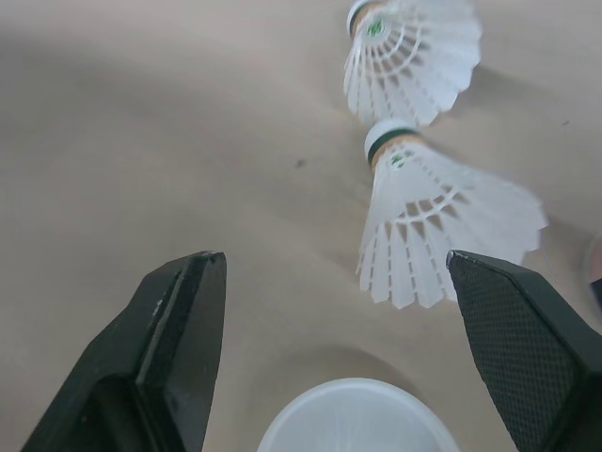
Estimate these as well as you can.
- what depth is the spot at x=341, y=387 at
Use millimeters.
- Approx. 116 millimeters
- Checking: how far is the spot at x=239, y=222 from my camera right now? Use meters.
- Approx. 0.148 meters
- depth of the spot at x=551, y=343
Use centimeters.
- Approx. 6.2 centimeters
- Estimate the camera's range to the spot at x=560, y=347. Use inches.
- Approx. 2.4 inches
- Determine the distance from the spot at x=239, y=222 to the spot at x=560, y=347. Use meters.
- Approx. 0.114 meters
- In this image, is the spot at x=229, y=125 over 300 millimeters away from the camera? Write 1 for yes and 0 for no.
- 0
